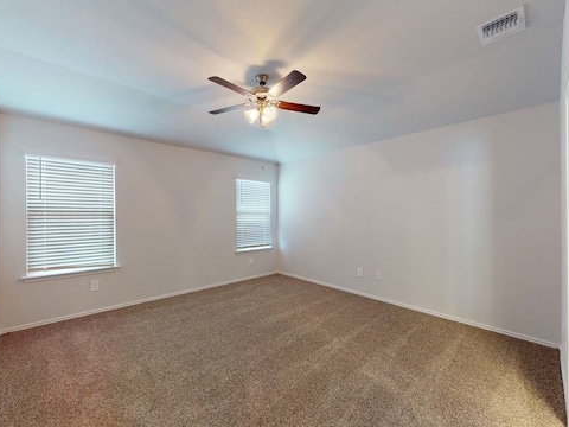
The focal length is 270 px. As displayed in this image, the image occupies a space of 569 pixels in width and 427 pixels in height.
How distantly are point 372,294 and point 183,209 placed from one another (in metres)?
3.20

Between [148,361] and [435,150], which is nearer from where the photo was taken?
[148,361]

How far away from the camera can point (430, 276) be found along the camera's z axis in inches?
141

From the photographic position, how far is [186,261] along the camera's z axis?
426cm

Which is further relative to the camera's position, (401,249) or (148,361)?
(401,249)

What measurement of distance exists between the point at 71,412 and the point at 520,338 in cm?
396

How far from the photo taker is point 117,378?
205 cm

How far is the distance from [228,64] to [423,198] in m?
2.87

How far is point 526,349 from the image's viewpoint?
268cm

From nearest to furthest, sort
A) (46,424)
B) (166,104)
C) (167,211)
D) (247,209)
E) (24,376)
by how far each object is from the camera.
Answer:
(46,424), (24,376), (166,104), (167,211), (247,209)

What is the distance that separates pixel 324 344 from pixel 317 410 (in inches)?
35.1

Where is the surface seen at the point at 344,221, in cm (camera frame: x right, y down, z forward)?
(95, 12, 451)

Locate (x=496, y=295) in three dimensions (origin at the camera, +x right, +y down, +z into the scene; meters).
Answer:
(2.26, 0.89, 3.07)

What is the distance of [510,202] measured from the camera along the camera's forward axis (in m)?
2.99

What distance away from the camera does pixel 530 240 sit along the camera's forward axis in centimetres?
287

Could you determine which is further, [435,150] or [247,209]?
[247,209]

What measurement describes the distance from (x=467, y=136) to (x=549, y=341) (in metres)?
2.21

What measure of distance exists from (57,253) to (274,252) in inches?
140

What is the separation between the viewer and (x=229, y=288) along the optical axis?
449 centimetres

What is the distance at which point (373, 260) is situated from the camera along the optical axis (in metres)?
4.12

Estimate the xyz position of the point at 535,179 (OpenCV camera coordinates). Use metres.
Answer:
(2.47, -0.34, 2.85)

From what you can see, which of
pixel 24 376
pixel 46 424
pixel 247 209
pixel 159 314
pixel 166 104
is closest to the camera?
pixel 46 424

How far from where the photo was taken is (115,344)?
2.56 meters
